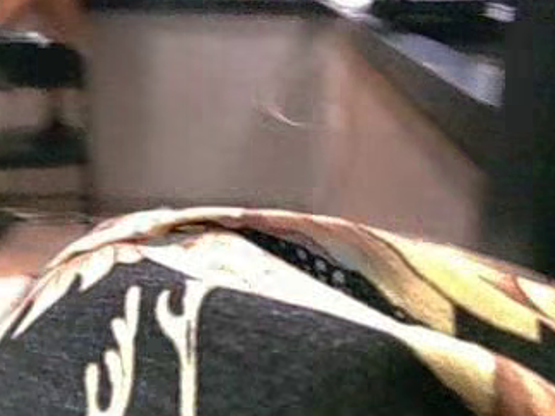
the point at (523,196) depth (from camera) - 37.3 cm
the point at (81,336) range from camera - 7.2 cm
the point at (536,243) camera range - 35.6 cm
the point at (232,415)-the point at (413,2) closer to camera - the point at (232,415)
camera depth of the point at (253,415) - 6.6 cm
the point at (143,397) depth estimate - 6.8 cm
